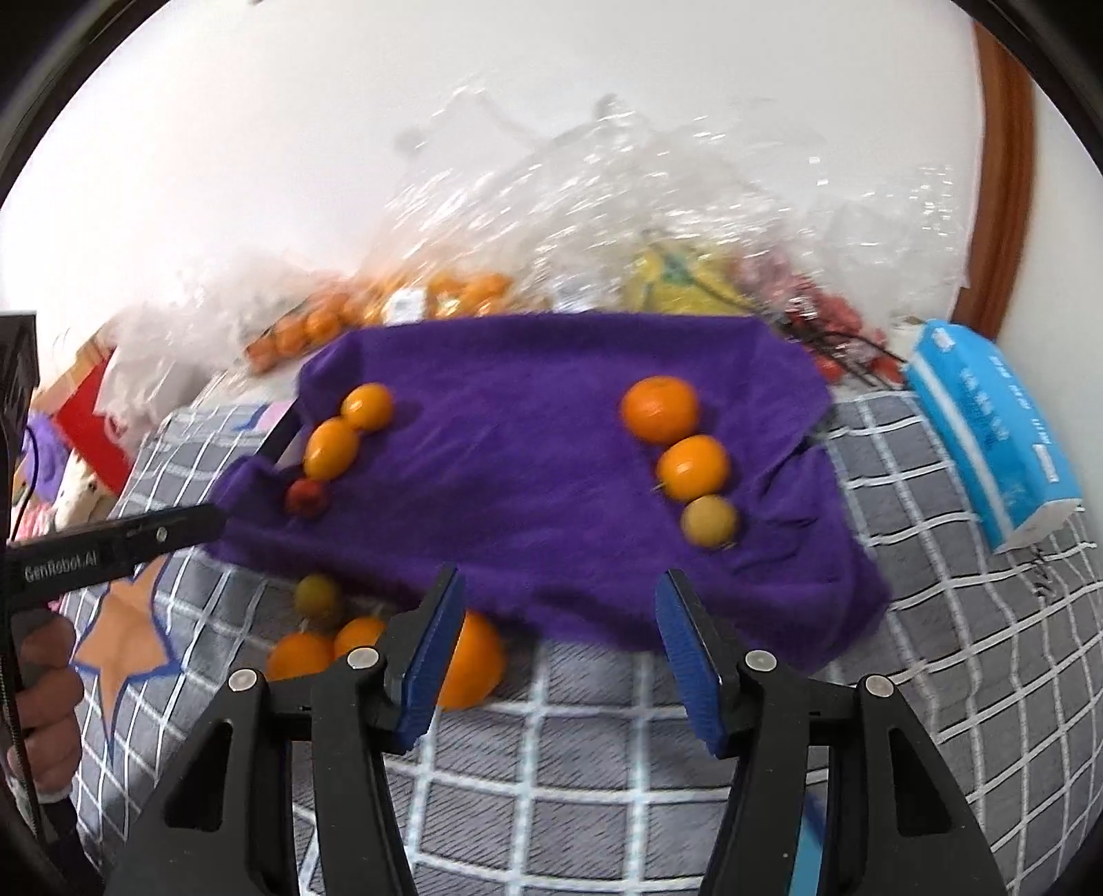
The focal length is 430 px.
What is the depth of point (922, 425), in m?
0.206
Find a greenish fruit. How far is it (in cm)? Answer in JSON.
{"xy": [318, 597], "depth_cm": 17.0}
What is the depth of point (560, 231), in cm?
31.9
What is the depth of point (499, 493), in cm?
22.5
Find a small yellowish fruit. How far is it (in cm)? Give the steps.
Position in the image: (709, 520)
Endpoints: (701, 547), (718, 496)
Size in pixels = sqrt((718 - 701)^2 + (547 - 496)^2) = 54 px
Actual size ≈ 2.4 cm
Distance = focal length * actual size / size in pixels = 430 * 2.4 / 54 = 19.1 cm
